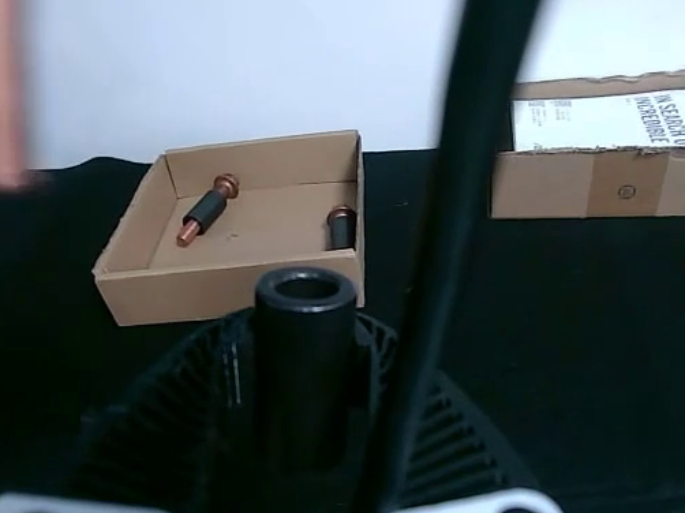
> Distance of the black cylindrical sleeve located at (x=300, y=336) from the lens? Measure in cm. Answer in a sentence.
The black cylindrical sleeve located at (x=300, y=336) appears at a camera distance of 11 cm.
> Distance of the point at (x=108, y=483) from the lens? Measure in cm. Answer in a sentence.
The point at (x=108, y=483) appears at a camera distance of 8 cm.
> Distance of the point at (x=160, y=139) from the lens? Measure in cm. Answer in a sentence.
The point at (x=160, y=139) appears at a camera distance of 52 cm.
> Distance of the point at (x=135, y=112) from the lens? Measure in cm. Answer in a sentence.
The point at (x=135, y=112) appears at a camera distance of 50 cm.
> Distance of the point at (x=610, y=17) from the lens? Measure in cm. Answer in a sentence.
The point at (x=610, y=17) appears at a camera distance of 40 cm.
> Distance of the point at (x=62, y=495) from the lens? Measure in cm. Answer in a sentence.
The point at (x=62, y=495) appears at a camera distance of 8 cm.
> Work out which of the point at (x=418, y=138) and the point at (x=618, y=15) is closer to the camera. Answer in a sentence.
Of the point at (x=618, y=15) and the point at (x=418, y=138), the one nearer the lens is the point at (x=618, y=15).
